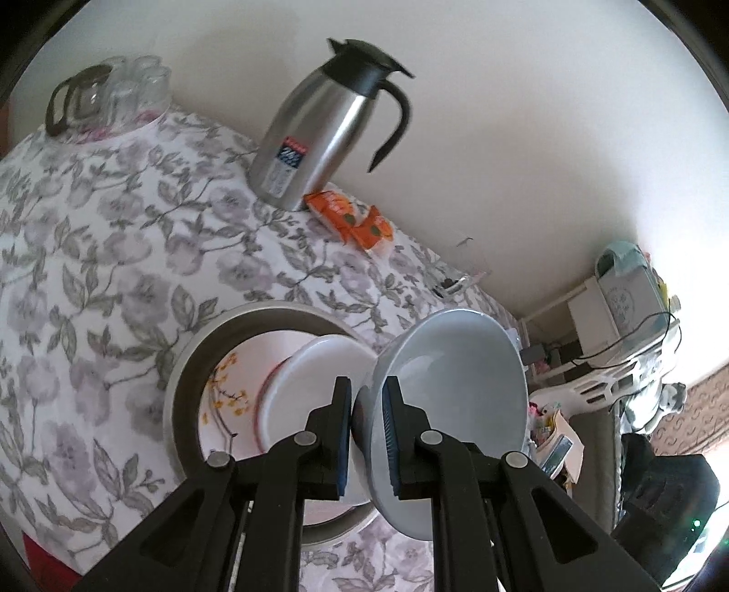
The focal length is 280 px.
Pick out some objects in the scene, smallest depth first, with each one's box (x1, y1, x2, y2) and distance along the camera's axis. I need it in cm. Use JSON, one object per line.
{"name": "round metal tray", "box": [163, 301, 377, 548], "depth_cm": 18.6}
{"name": "floral plate", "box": [198, 331, 351, 525], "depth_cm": 21.2}
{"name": "orange snack packet", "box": [303, 191, 356, 243], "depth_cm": 41.1}
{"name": "orange snack packet", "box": [351, 206, 394, 257], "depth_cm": 43.7}
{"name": "clear drinking glass", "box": [424, 237, 490, 300], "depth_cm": 47.3}
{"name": "white box", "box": [568, 277, 620, 366], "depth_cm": 55.0}

